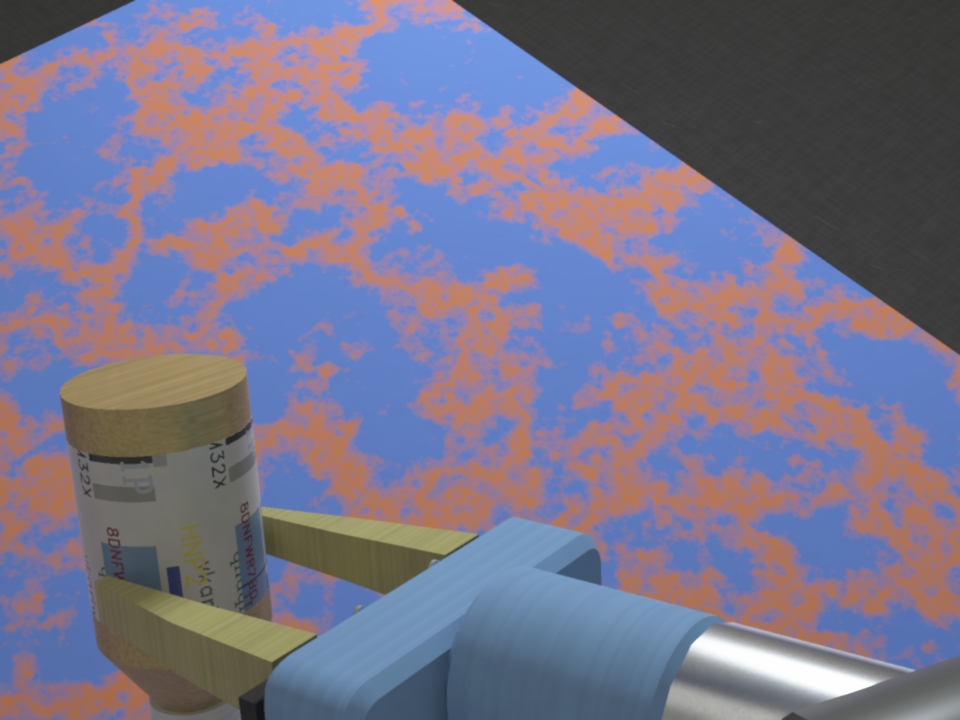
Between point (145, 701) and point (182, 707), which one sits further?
point (145, 701)

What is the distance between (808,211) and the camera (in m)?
1.796

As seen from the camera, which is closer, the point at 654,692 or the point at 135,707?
the point at 654,692

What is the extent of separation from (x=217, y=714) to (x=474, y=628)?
142mm

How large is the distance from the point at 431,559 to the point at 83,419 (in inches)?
4.50

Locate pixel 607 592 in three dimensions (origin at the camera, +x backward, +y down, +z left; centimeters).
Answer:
(-34.9, 6.1, -3.3)

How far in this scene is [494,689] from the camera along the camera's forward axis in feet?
1.110

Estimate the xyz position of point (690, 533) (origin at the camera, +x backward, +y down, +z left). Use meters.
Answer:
(-0.659, 0.085, -0.104)

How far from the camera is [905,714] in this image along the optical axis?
0.913 ft

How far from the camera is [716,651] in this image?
31.8 centimetres

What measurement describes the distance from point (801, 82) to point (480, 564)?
5.597 feet

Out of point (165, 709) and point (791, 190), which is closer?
point (165, 709)

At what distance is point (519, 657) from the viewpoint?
1.105 feet

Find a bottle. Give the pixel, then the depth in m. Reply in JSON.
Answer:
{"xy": [168, 500], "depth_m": 0.408}

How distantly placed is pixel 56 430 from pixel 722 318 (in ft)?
1.188

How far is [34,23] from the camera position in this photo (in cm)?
200.0

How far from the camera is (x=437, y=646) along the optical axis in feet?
1.146

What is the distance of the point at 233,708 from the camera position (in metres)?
0.455
